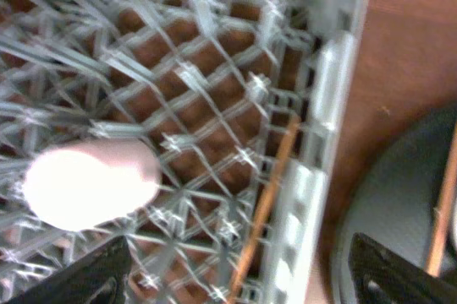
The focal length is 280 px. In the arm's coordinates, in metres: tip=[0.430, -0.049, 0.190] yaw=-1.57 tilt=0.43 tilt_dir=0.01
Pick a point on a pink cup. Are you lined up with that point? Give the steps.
Pink cup: pixel (90, 181)
Where the gripper would land: (244, 179)
Error right in the image: about -0.103 m
Error up in the image: about 0.010 m
Image right, in the arm's axes = (cos(yaw), sin(yaw)) = (cos(-1.57), sin(-1.57)) = (0.001, -1.000)
Image up, in the arm's axes = (-sin(yaw), cos(yaw)) = (1.000, 0.001)
Move = error right * image right + error up * image up = -0.103 * (0.001, -1.000) + 0.010 * (1.000, 0.001) = (0.010, 0.103) m
New position = tip + move = (0.430, -0.049) + (0.010, 0.103) = (0.440, 0.054) m
Length of the move = sqrt(0.010^2 + 0.103^2) = 0.103 m
Lined up (within 0.02 m)? 0.103 >= 0.02, so no
